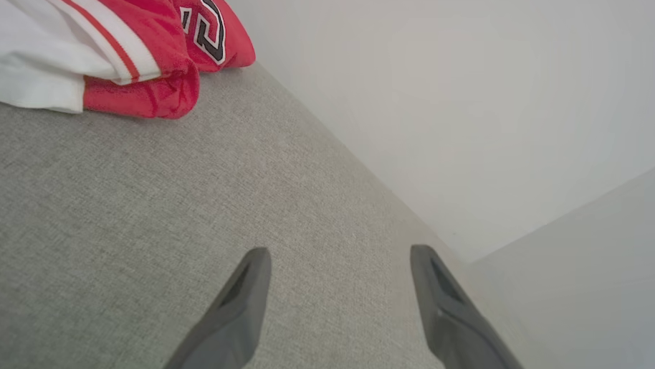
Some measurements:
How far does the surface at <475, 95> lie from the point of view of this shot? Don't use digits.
Fifty-nine centimetres
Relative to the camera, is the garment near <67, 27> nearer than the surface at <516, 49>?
Yes
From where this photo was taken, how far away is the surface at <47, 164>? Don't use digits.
Sixteen centimetres
